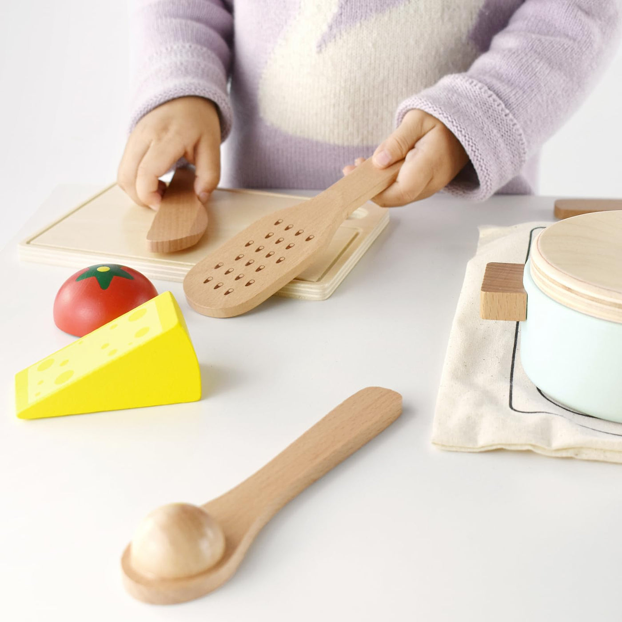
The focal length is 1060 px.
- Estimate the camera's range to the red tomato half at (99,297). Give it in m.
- 0.621 m
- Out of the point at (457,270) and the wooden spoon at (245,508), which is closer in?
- The wooden spoon at (245,508)
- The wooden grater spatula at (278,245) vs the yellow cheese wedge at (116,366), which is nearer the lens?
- The yellow cheese wedge
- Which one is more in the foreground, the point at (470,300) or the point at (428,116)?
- The point at (470,300)
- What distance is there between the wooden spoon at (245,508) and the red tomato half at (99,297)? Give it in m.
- 0.191 m
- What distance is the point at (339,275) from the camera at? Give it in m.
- 0.693 m
